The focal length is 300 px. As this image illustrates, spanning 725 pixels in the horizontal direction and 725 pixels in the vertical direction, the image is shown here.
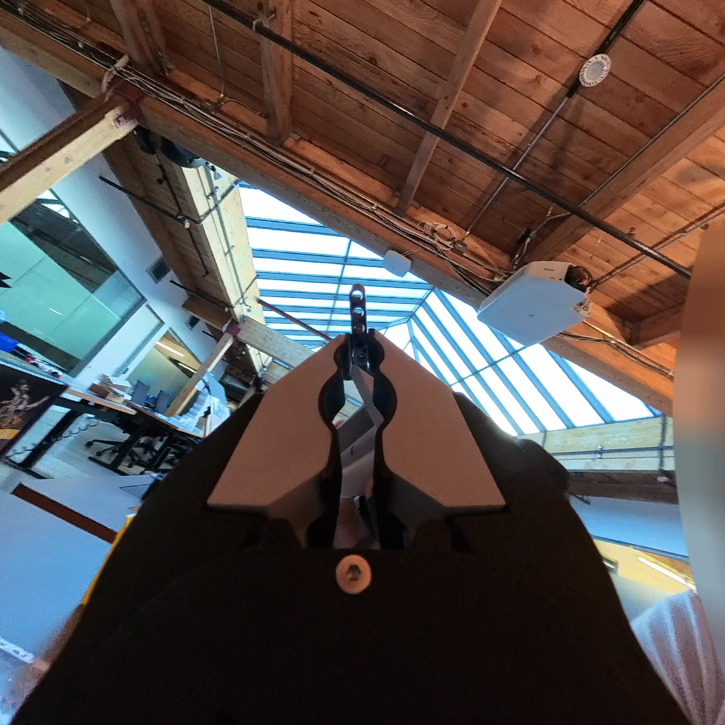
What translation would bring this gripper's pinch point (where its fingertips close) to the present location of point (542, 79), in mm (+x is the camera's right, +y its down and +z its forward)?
(1069, -1672, 1657)

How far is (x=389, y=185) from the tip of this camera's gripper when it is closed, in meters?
3.153

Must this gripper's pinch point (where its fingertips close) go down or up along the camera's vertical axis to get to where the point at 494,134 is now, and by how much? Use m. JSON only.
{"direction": "up", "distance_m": 1.594}

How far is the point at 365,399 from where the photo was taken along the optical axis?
163 mm

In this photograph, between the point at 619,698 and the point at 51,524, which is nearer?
the point at 619,698

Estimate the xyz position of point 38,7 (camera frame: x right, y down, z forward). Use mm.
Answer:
(-2780, -3046, 2612)

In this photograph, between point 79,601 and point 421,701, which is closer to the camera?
point 421,701

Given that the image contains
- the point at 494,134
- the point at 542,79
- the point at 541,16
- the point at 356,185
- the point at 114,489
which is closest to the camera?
the point at 114,489

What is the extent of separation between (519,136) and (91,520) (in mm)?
2883

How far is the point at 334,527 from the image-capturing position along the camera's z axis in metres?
0.188

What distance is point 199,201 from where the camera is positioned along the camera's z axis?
12.750 ft

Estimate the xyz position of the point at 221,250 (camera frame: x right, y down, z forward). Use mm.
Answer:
(-2286, -1815, 4930)

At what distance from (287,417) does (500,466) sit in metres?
0.057

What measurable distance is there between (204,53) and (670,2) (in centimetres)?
308.7

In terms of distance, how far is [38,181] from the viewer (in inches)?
88.12

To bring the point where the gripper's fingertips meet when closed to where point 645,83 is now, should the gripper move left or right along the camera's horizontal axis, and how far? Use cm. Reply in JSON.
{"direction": "right", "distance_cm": 153.1}

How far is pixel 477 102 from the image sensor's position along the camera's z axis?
2.036 m

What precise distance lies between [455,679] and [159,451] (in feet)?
16.949

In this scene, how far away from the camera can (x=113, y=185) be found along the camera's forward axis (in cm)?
384.9

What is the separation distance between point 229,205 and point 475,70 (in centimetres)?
378.0

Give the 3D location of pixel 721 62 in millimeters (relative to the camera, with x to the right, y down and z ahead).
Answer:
(1753, -1462, 1484)

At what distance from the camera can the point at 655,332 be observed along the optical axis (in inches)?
106.87

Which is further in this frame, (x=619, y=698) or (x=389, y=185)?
(x=389, y=185)

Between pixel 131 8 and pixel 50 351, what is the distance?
452.0 centimetres

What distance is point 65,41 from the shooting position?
2526 millimetres

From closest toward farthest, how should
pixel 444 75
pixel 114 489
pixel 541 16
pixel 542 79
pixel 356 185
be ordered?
pixel 114 489 → pixel 541 16 → pixel 542 79 → pixel 444 75 → pixel 356 185

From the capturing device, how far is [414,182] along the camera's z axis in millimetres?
2402
